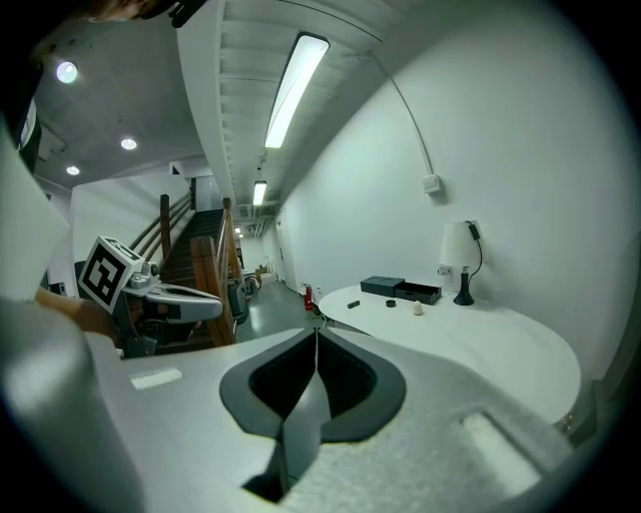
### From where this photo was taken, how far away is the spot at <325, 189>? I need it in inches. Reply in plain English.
The spot at <325, 189> sits 66.3 in from the camera.

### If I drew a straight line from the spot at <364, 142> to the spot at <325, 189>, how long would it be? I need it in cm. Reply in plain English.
The spot at <364, 142> and the spot at <325, 189> are 73.6 cm apart.

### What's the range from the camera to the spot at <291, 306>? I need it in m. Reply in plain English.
The estimated depth of the spot at <291, 306> from the camera is 2.844 m.

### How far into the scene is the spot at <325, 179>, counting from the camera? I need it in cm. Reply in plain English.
The spot at <325, 179> has a depth from the camera of 164.8 cm.

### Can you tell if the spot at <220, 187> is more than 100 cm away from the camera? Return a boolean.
True

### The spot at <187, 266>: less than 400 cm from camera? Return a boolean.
True

